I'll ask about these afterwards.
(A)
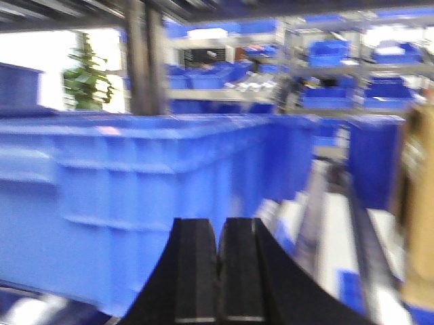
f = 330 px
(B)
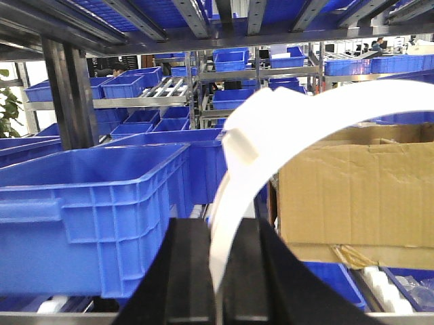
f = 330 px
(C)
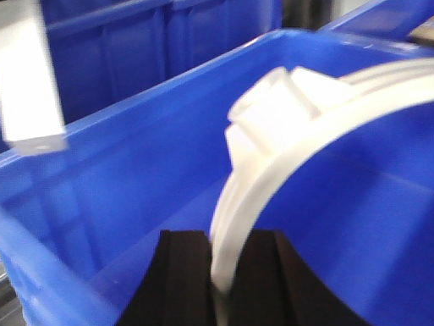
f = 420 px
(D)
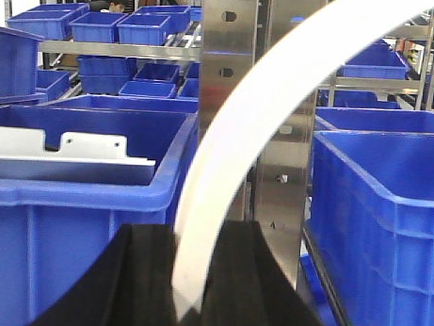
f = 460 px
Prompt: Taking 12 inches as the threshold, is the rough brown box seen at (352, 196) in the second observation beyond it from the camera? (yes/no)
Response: yes

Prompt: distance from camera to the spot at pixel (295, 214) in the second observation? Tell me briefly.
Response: Maybe 19.6 inches.

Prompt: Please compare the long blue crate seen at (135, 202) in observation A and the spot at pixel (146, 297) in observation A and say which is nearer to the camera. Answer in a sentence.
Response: It looks like the spot at pixel (146, 297) in observation A is nearer.

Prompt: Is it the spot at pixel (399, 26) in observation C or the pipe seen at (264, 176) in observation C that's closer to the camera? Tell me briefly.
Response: The pipe seen at (264, 176) in observation C, it seems.

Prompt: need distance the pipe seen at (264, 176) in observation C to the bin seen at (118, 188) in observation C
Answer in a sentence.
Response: My estimate is 11.9 inches.

